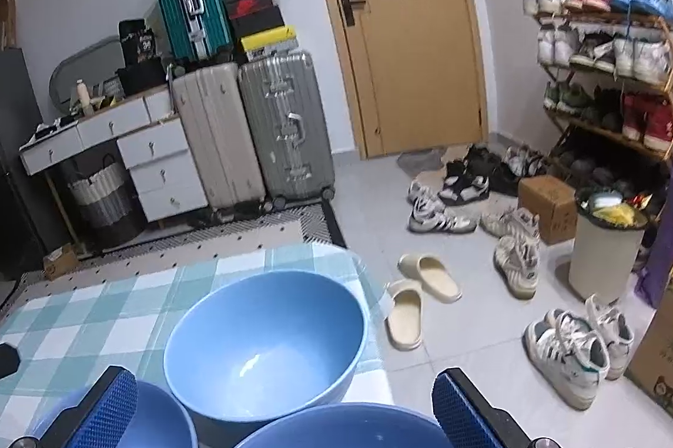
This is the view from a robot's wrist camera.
Estimate the silver ribbed suitcase at (279,86)'s real width, not how big it looks in the image. I need it in meters. Leave out the unit.
0.39
From the camera, how far is the silver ribbed suitcase at (279,86)? I need it in meters. Leave out the unit.
1.65
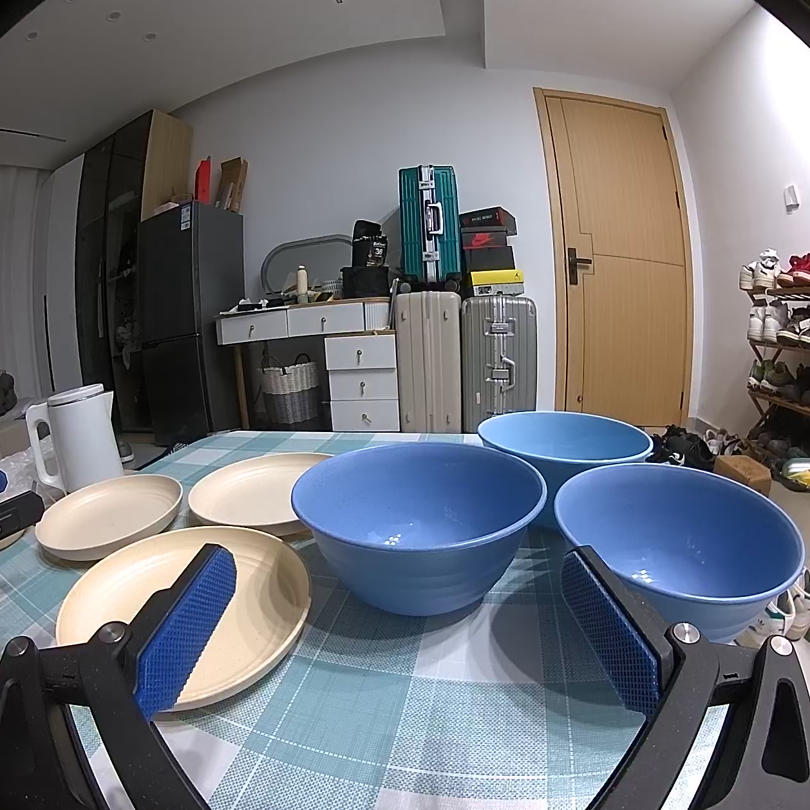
Estimate the blue bowl at (420,527)'s real width, not how big it looks in the image. I need it in meters. Leave out the unit.
0.13
From the camera, how far is the beige plate at (263,619)? I need it in meters. Leave out the unit.
0.26
